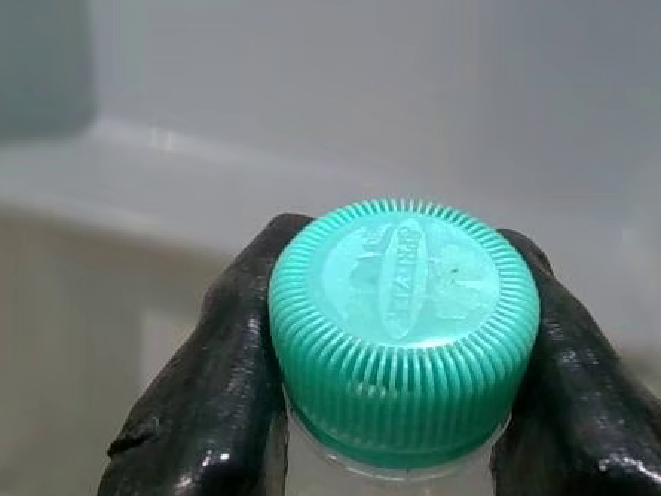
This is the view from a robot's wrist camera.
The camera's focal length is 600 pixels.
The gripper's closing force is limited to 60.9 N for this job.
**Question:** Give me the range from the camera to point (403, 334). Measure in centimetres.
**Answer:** 6.6

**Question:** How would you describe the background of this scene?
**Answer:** Smooth, pale grey surfaces

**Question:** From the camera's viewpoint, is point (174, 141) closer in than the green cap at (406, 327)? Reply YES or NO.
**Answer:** NO

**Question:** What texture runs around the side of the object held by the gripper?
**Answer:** Fine vertical ridges run around its side.

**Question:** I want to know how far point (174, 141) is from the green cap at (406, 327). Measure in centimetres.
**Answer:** 21.1

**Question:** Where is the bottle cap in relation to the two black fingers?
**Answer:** The bottle cap is between the two black fingers.

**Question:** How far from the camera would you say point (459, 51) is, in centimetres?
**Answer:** 20.8

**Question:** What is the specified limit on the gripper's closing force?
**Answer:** The closing force is limited to 60.9 N.

